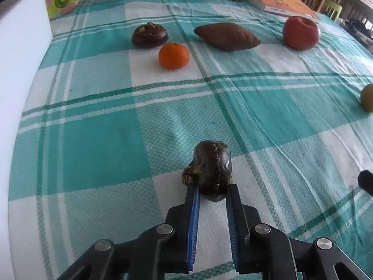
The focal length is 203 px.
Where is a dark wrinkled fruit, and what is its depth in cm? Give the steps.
Location: (212, 170)
Endpoints: (201, 190), (224, 143)
Span in pixels = √((224 - 201)² + (190 - 143)²) = 52 px
Real span ≈ 3.2 cm
Distance from the camera = focal length · real span / span in pixels = 203 · 3.2 / 52 = 12.5 cm
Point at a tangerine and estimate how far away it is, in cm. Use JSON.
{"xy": [174, 55], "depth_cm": 20.2}
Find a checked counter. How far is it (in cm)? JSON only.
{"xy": [279, 124], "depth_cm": 20.2}
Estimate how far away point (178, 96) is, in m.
0.20
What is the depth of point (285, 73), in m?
0.26
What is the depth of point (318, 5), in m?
1.44
